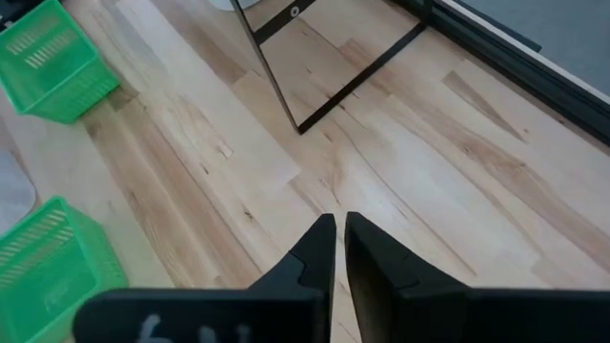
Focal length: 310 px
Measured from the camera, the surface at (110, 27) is 0.471 m away.
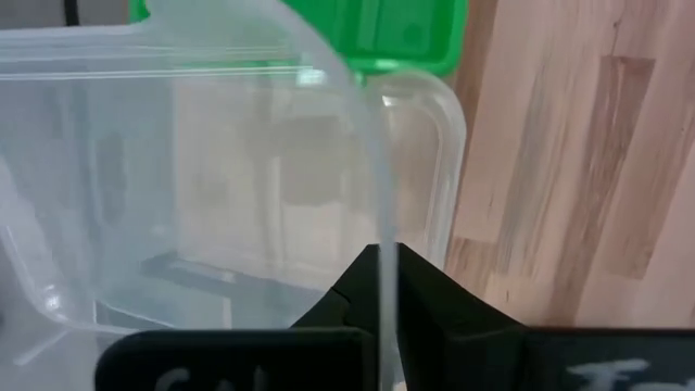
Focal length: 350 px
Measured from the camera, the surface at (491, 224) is 0.354 m away.
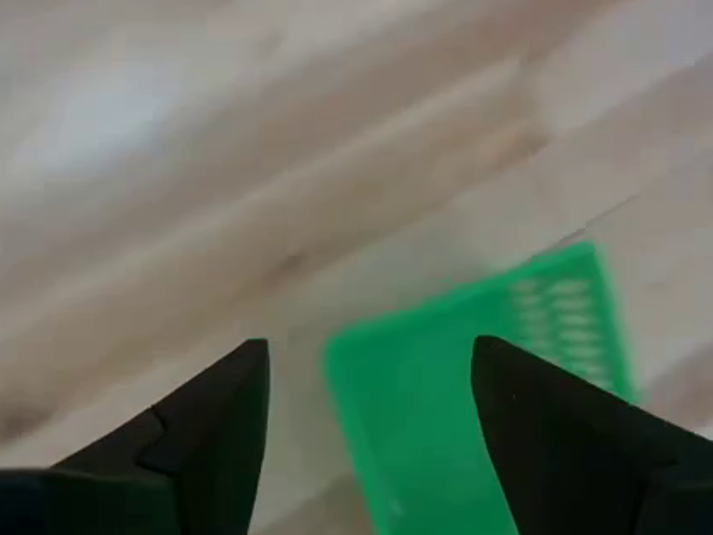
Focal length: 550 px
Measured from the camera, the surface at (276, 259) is 0.235 m away.
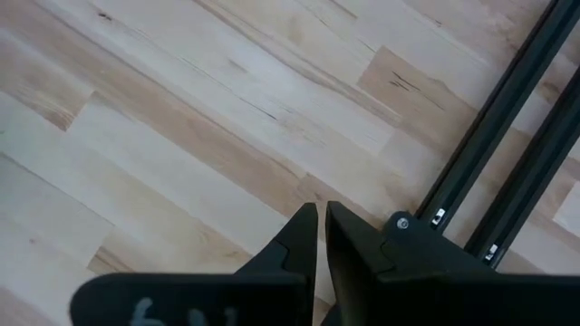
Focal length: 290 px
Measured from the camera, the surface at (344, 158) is 0.259 m away.
